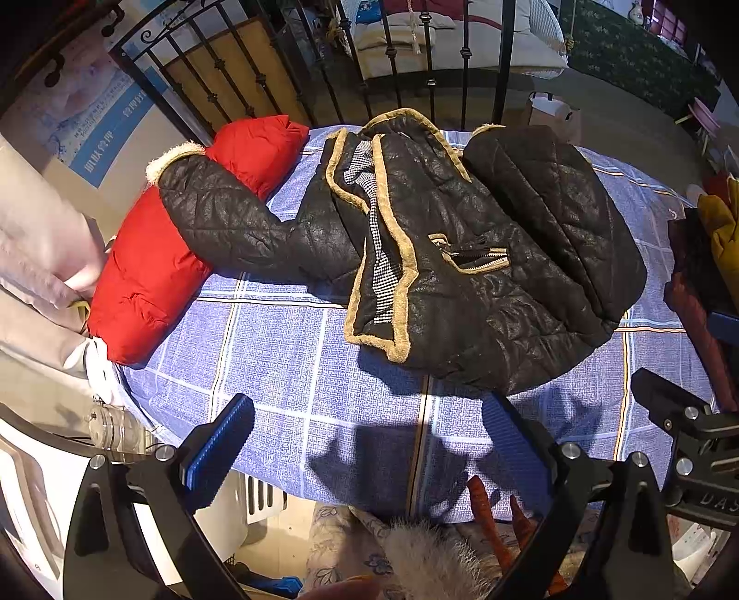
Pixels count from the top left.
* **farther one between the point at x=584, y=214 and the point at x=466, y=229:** the point at x=466, y=229
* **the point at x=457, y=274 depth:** 22.5 centimetres
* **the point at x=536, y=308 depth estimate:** 27.4 centimetres
